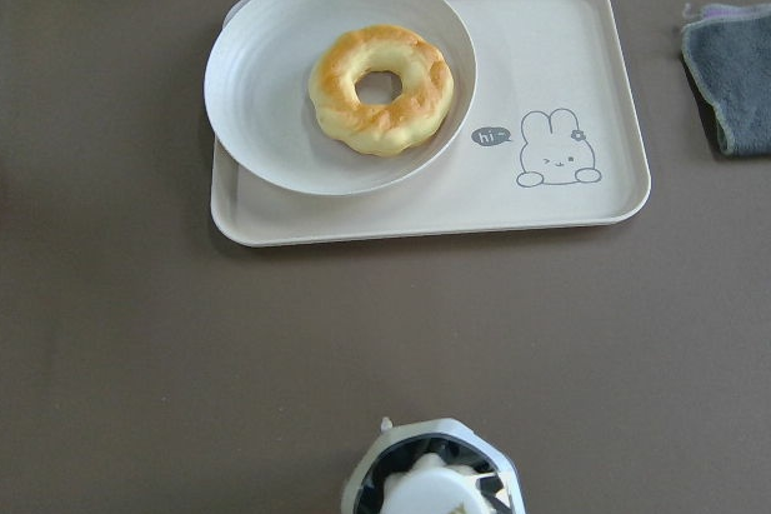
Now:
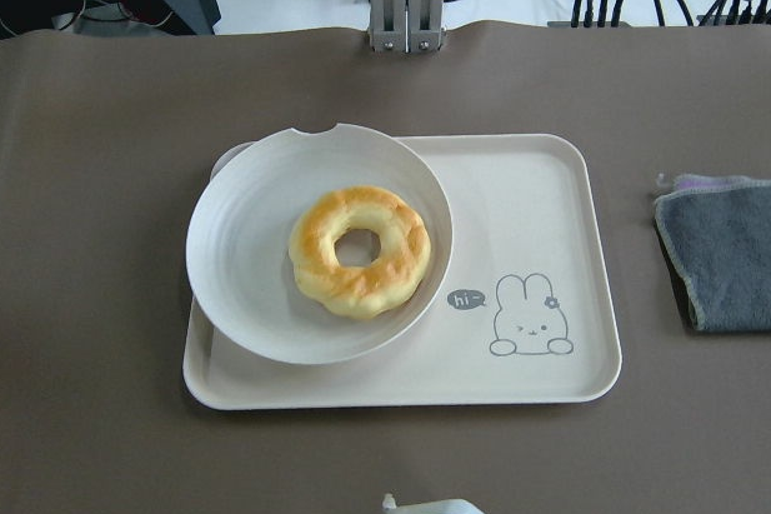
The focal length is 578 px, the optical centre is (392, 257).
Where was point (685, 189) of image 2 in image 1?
[713, 17]
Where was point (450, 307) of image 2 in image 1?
[475, 143]
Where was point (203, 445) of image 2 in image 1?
[235, 281]
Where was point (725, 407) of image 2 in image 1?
[755, 224]
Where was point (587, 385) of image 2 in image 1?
[617, 209]
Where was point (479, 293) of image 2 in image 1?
[504, 129]
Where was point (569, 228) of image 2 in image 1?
[593, 63]
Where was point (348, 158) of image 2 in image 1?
[363, 3]
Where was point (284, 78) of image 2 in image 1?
out of view
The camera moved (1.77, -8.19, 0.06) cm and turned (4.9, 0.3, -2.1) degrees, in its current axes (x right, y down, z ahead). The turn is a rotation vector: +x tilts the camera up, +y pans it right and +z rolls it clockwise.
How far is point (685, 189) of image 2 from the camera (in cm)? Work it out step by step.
Same point in image 1: (713, 17)
Lens distortion: small
Without the rotation = (713, 17) rotated by (-4.9, -0.3, 2.1) degrees = (707, 85)
Disparity in y = 85 - 189 = -104 px
Pixels from centre = 85 - 257 = -172 px
Depth = (focal length * move down - pixels from centre * move ahead) / disparity = (578 * (-8.19) - (-172) * 0.06) / (-104) = (-4733.82 - (-10.32)) / (-104) = -4723.5 / (-104) = 45.4 cm
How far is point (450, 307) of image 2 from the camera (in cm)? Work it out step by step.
Same point in image 1: (475, 143)
Lens distortion: small
Without the rotation = (475, 143) rotated by (-4.9, -0.3, 2.1) degrees = (474, 197)
Disparity in y = 197 - 307 = -110 px
Pixels from centre = 197 - 257 = -60 px
Depth = (focal length * move down - pixels from centre * move ahead) / disparity = (578 * (-8.19) - (-60) * 0.06) / (-110) = (-4733.82 - (-3.6)) / (-110) = -4730.22 / (-110) = 43.0 cm
